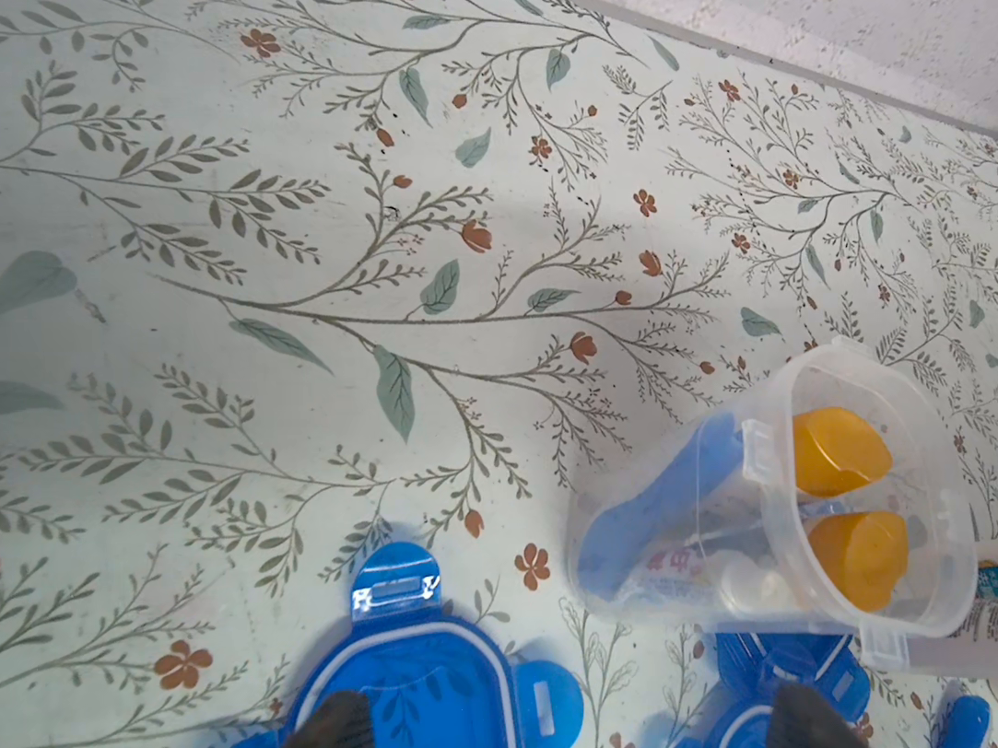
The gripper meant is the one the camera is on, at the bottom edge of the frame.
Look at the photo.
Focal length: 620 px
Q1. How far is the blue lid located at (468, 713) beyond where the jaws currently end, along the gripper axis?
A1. 8.9 cm.

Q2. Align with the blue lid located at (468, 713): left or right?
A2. Left.

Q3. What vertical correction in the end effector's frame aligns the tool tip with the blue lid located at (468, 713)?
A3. 12.3 cm down.

